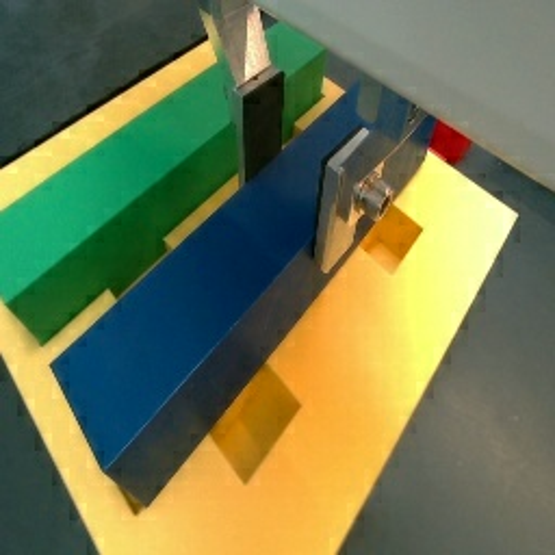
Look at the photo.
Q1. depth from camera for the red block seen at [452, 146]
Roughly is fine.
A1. Approximately 28cm

